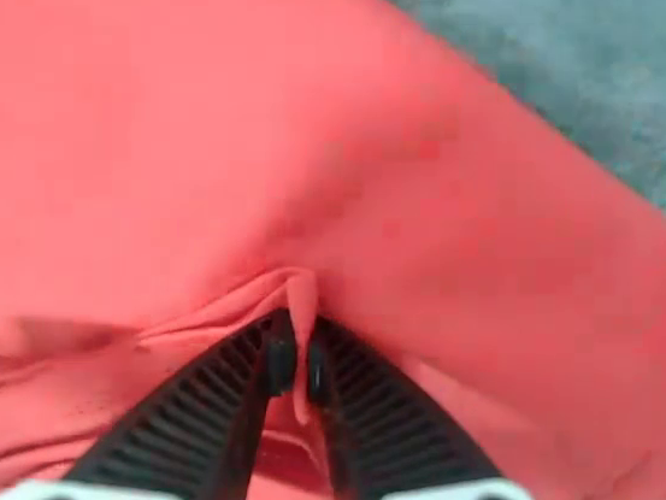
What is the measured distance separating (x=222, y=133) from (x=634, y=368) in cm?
10.3

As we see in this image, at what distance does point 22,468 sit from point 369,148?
11.5cm

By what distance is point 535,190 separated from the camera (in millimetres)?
109

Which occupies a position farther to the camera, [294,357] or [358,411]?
[294,357]

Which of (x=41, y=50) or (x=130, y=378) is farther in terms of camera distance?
(x=130, y=378)

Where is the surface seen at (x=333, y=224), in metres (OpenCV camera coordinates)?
(0.000, -0.005, 0.116)

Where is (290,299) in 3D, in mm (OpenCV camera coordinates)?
(-9, 11, 120)

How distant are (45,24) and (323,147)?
0.056 m

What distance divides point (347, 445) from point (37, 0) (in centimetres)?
9.6

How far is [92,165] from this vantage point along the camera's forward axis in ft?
0.371

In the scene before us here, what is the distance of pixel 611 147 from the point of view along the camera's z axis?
0.357ft

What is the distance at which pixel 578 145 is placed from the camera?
0.107 meters

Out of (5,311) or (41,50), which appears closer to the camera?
(41,50)

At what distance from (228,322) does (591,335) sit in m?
0.081

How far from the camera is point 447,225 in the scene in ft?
0.373

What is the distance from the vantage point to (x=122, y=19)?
10.0cm

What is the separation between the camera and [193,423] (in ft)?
0.303

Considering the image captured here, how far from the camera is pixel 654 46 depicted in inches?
3.92

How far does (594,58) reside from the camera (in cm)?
10.1

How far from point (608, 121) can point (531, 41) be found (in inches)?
0.90

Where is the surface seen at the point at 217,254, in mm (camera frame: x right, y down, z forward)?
(-25, 1, 119)
